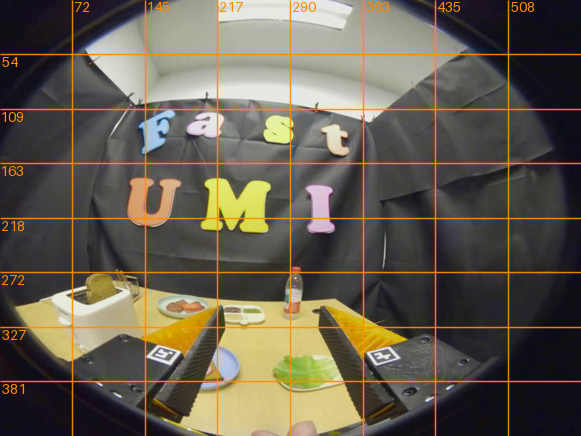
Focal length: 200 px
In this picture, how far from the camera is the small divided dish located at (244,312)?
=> 64.1 centimeters
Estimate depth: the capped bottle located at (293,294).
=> 63.8 centimeters
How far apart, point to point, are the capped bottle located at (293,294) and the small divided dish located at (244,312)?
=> 20.8 centimeters
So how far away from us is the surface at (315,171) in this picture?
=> 112.7 centimeters
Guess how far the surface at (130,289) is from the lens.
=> 50.7 centimeters
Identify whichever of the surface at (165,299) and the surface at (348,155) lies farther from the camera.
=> The surface at (348,155)
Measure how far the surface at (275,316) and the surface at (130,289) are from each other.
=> 59.4 centimeters
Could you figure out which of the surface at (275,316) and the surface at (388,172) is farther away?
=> The surface at (388,172)
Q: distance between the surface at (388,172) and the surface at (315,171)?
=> 47.4 centimeters
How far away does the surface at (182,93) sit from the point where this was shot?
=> 101.2 centimeters
